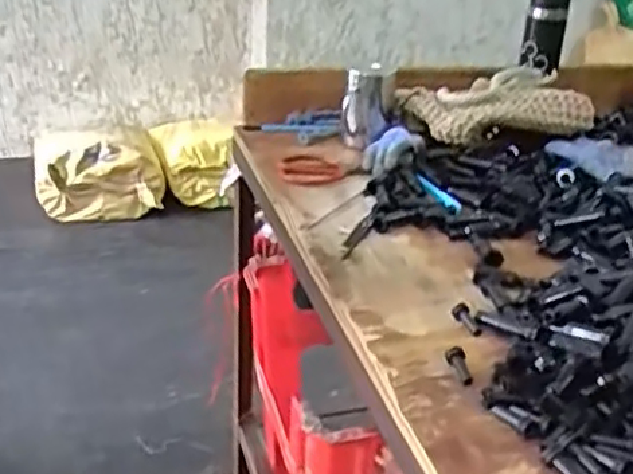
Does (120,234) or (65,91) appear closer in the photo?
(120,234)

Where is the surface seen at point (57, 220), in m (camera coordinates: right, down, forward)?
(-0.771, -0.048, 2.369)

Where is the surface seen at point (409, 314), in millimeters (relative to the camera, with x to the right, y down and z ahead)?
(92, 77, 791)

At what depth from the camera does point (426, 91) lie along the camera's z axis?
1186mm

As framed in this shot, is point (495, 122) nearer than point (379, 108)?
Yes

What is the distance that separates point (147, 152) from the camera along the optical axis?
7.679 ft

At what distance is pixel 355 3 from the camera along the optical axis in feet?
9.000

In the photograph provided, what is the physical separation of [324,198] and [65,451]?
0.936 m

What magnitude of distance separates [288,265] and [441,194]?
323 mm

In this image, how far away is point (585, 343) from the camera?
69.8 centimetres

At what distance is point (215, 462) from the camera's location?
5.153 ft

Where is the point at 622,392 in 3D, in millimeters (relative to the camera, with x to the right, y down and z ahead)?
(247, 125, 641)

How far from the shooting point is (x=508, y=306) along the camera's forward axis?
0.796 metres

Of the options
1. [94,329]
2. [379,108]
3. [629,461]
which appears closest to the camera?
[629,461]

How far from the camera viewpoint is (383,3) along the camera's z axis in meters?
2.748

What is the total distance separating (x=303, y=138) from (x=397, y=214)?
0.907 feet

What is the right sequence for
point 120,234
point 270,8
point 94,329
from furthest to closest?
1. point 270,8
2. point 120,234
3. point 94,329

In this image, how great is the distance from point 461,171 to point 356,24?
71.96 inches

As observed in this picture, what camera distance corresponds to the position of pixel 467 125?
1060mm

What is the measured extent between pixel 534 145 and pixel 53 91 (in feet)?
6.648

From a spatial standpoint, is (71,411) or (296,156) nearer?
(296,156)

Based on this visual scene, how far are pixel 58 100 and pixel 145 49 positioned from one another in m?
0.374

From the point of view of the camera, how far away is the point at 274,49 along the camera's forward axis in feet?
8.901
